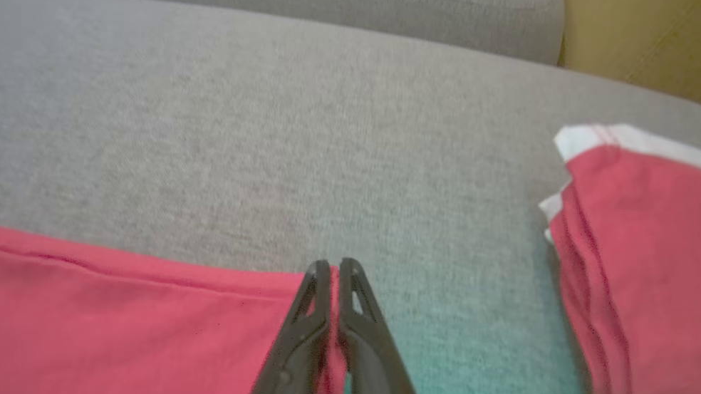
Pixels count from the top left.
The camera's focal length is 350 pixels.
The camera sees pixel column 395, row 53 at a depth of 8.0 inches.
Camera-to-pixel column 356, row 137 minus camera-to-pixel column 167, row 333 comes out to 2.5 inches.
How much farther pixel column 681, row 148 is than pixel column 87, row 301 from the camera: 1.1 inches.
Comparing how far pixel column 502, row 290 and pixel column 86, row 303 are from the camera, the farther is pixel column 502, row 290.
